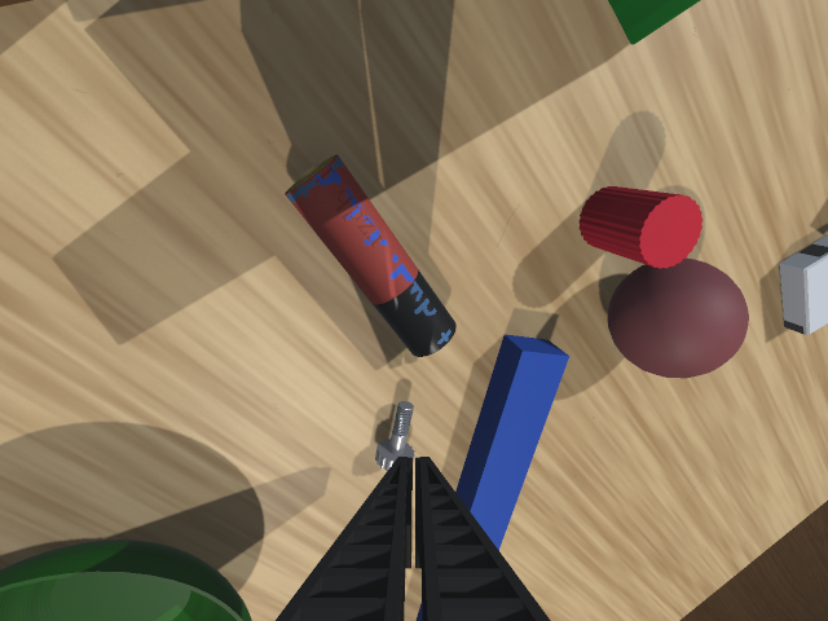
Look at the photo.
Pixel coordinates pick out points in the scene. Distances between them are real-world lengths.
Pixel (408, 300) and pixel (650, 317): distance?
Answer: 8 centimeters
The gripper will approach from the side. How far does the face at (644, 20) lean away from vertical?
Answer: 0 degrees
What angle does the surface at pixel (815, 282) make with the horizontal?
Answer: 0 degrees
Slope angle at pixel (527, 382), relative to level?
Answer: 0 degrees
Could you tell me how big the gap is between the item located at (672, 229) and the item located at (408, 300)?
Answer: 6 centimeters
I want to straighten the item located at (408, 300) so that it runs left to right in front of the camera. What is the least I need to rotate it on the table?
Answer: 56 degrees
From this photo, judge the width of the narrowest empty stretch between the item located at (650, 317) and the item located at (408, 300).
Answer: 6 centimeters
